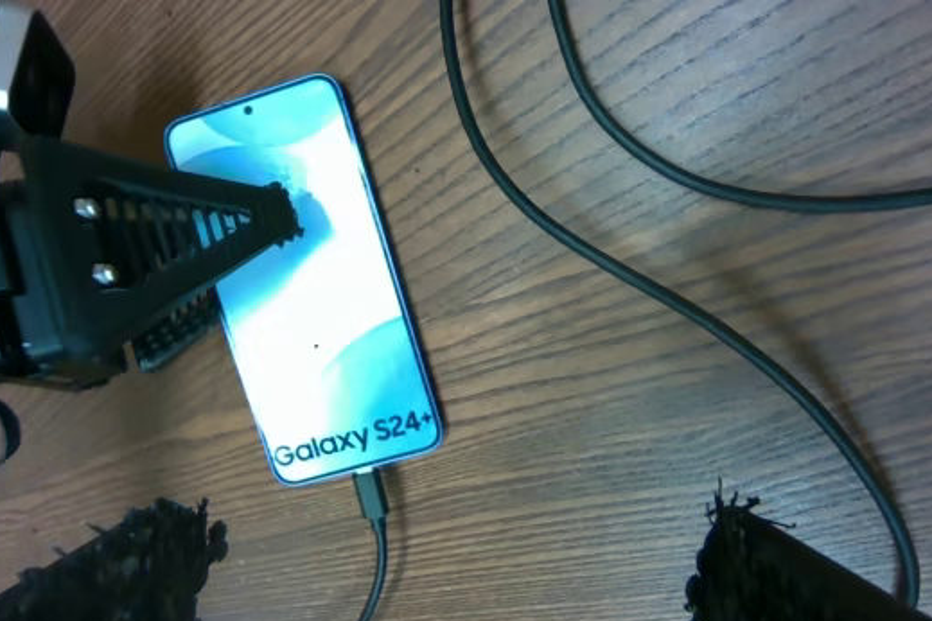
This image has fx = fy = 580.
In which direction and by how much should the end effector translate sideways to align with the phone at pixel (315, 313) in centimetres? left 6.2
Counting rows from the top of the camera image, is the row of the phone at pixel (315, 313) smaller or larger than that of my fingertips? smaller
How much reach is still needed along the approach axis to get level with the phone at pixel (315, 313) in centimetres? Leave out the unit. 15.4
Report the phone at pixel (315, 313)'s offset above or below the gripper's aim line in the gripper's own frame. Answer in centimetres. down 2.9
